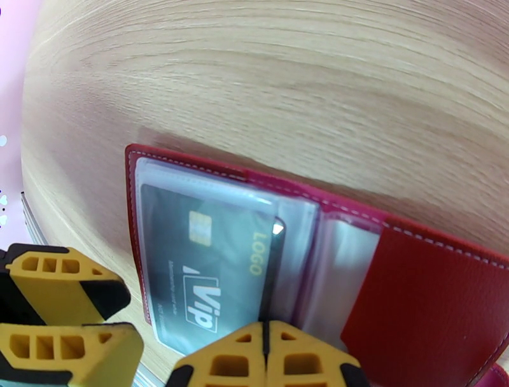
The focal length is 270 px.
Compared with the fingertips, the card holder seen at (375, 282) sits off to the side by one inch right.
Lining up the fingers on the black credit card seen at (212, 251) means moving them one inch left and one inch up.
From the viewpoint of this photo, the card holder seen at (375, 282) is three inches away.
Measured from the camera, the black credit card seen at (212, 251) is three inches away.
Seen from the hand camera, aiming at the card holder seen at (375, 282) calls for a shift up.
